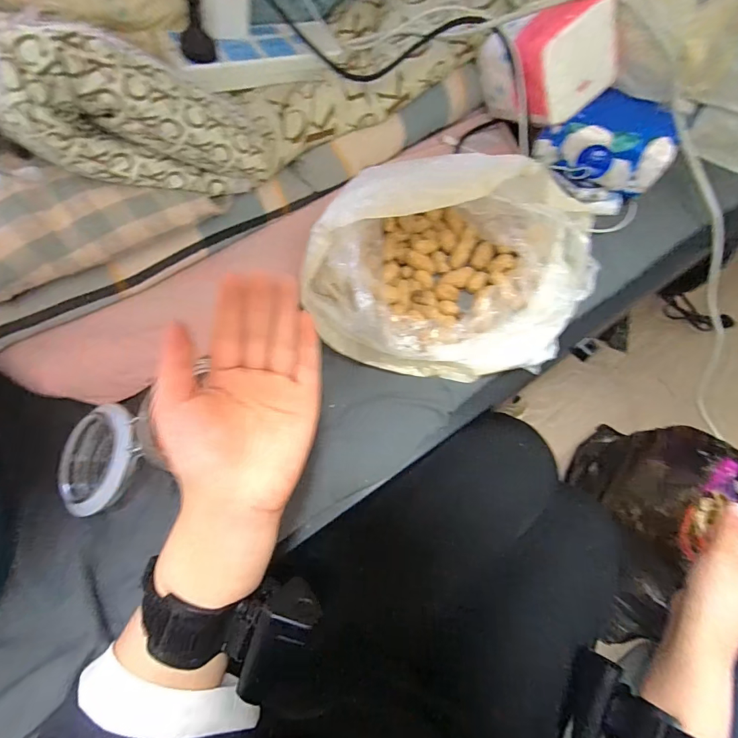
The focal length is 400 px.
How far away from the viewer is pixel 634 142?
1.414 ft

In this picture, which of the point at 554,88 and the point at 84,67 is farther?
the point at 554,88

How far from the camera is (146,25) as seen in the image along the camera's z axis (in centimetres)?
39.0

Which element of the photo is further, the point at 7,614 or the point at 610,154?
the point at 610,154

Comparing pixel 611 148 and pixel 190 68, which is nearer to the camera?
pixel 190 68

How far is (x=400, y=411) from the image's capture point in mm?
389

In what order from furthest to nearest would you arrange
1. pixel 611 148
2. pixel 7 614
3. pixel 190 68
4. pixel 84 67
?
1. pixel 611 148
2. pixel 190 68
3. pixel 7 614
4. pixel 84 67

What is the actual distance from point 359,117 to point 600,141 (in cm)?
26.5

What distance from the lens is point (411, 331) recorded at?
1.263 feet

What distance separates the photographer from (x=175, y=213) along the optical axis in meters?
0.36

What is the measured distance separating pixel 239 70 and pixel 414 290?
0.950 ft

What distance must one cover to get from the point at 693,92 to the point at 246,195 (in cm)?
48.8

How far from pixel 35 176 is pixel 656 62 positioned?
585mm

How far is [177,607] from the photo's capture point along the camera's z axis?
217mm

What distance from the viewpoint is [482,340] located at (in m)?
0.37

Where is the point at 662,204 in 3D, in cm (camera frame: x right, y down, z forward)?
(34.0, -19.1, 46.3)

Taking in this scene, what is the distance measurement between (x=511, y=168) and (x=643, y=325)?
71.2 cm

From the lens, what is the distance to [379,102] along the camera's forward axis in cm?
44.7

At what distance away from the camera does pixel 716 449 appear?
0.53 metres

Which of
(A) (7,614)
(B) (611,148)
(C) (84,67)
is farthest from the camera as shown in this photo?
(B) (611,148)

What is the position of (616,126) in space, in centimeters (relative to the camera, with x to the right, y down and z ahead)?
(27.0, -26.4, 43.5)

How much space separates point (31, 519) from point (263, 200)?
1.202ft

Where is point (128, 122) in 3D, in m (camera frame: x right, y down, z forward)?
(-0.179, -0.183, 0.296)
